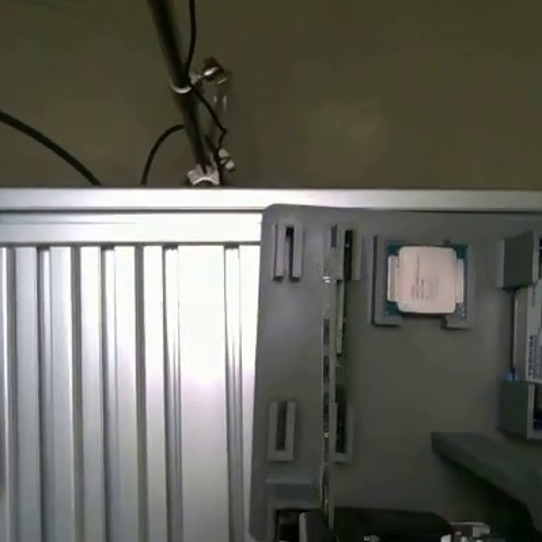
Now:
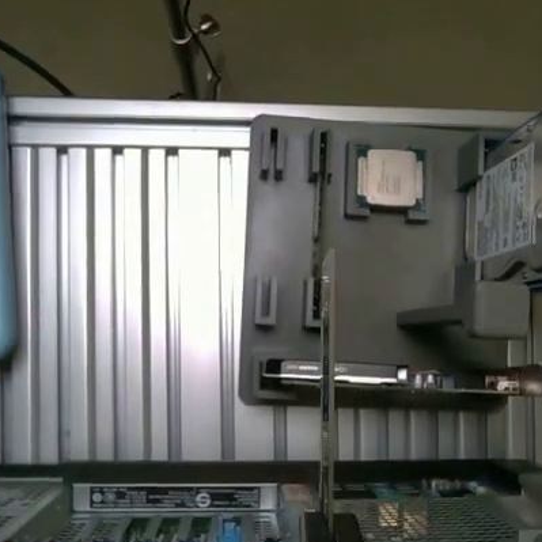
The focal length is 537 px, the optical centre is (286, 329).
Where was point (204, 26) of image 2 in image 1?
[208, 72]
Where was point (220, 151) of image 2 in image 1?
[226, 246]
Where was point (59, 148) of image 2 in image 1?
[39, 247]
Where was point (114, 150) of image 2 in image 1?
[104, 247]
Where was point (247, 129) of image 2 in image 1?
[258, 219]
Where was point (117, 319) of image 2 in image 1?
[109, 446]
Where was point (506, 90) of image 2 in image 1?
[528, 107]
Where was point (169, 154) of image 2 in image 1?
[167, 249]
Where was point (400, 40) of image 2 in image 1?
[416, 55]
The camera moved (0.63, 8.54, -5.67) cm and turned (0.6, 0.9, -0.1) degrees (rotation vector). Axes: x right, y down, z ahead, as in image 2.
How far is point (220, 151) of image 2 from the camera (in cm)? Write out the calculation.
Match in image 1: (226, 246)
Lens distortion: small
With the camera's turn undone = (226, 246) rotated by (-0.6, -0.9, 0.1) degrees = (218, 251)
Parallax in y = 251 - 151 = 100 px
Pixels from centre = 251 - 329 = -78 px
Depth = (focal length × move down - pixels from centre × move ahead) / parallax = (537 × 8.54 - (-78) × (-5.67)) / 100 = (4585.98 - 442.26) / 100 = 4143.72 / 100 = 41.4 cm
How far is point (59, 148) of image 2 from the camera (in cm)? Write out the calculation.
Match in image 1: (39, 247)
Lens distortion: small
With the camera's turn undone = (39, 247) rotated by (-0.6, -0.9, 0.1) degrees = (29, 252)
Parallax in y = 252 - 148 = 104 px
Pixels from centre = 252 - 329 = -77 px
Depth = (focal length × move down - pixels from centre × move ahead) / parallax = (537 × 8.54 - (-77) × (-5.67)) / 104 = (4585.98 - 436.59) / 104 = 4149.39 / 104 = 39.9 cm
